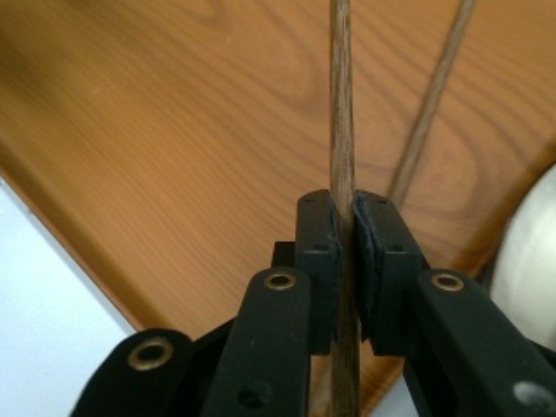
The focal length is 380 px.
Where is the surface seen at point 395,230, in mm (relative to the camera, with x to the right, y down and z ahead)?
(26, 5, 82)

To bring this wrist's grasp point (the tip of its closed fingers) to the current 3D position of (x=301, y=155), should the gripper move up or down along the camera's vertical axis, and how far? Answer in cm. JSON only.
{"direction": "up", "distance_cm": 3.0}

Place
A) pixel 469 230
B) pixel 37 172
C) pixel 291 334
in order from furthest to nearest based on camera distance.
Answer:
pixel 37 172, pixel 469 230, pixel 291 334

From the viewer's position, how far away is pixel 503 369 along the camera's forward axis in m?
0.048

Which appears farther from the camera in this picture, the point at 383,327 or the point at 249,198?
the point at 249,198

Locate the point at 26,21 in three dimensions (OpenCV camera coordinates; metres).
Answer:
(-0.131, -0.098, 0.209)

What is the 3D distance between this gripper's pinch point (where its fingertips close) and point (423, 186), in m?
0.068

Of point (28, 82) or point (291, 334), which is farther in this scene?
point (28, 82)

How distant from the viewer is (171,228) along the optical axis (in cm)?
16.5

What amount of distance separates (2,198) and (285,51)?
147mm

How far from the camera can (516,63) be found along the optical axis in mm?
174

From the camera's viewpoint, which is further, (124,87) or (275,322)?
(124,87)

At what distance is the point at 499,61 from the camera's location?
0.575ft

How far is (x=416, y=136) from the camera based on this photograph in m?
0.167

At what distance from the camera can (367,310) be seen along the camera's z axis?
81 millimetres

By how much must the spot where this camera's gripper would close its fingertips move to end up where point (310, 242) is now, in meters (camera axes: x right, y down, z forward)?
(-0.011, 0.001, -0.031)

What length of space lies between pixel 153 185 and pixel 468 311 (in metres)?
0.144

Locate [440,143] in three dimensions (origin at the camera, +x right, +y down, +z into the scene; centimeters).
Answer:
(7.4, -2.9, 16.5)

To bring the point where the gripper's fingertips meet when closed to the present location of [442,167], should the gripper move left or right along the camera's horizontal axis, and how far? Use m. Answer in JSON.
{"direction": "right", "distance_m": 0.054}

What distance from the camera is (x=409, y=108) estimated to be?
0.172m

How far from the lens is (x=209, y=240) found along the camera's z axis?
0.161 m

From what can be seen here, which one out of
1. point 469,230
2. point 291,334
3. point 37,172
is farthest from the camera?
point 37,172

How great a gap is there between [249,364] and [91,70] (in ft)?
0.626

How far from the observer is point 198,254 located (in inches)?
6.29

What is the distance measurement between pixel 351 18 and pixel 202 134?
0.098 m

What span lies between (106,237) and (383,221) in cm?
12.5

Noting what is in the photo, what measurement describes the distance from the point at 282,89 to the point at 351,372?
13.6 centimetres
